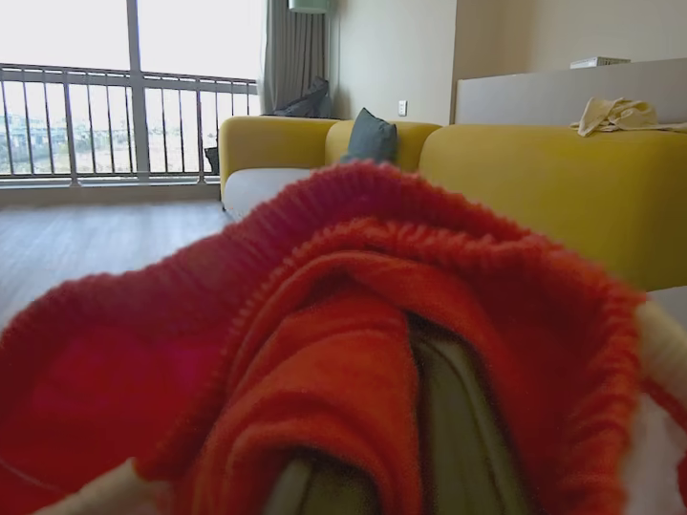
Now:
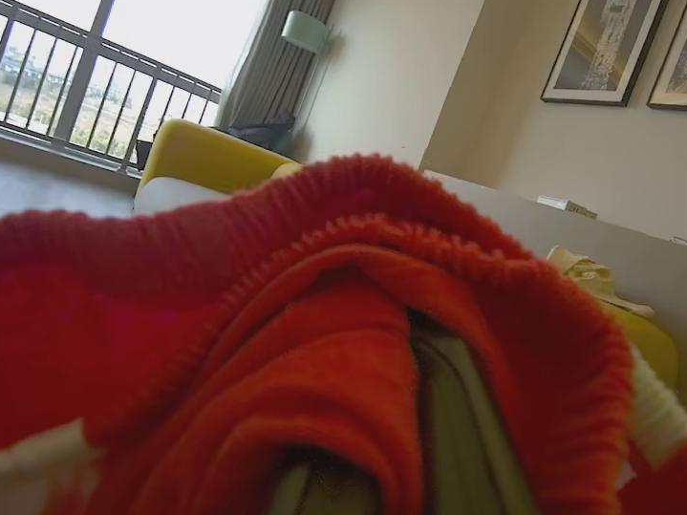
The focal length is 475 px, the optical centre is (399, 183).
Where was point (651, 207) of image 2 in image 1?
[679, 33]
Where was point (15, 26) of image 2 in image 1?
[71, 88]
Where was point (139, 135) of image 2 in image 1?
[204, 144]
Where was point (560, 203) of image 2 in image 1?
[591, 62]
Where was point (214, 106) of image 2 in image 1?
[255, 97]
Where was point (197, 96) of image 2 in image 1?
[237, 94]
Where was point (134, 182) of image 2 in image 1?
[215, 188]
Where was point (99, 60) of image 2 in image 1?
[147, 92]
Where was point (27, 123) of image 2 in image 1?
[112, 167]
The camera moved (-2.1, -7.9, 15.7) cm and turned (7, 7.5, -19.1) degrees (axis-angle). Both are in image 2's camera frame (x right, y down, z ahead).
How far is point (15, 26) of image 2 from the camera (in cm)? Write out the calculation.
In image 1: (71, 88)
Lens distortion: too large to triangulate
Depth ≈ 267.0 cm
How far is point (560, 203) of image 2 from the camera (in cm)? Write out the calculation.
In image 1: (591, 62)
Lens distortion: small
With the camera's turn undone = (591, 62) rotated by (-7, -7.5, 19.1) degrees = (538, 180)
Shift in y = 180 - 203 = -23 px
Pixels from centre = 180 - 183 = -3 px
Depth = (focal length · move down - pixels from centre · move ahead) / shift = (475 · (-7.9) - (-3) · 15.7) / (-23) = (-3752.5 - (-47.1)) / (-23) = -3705.4 / (-23) = 161.1 cm
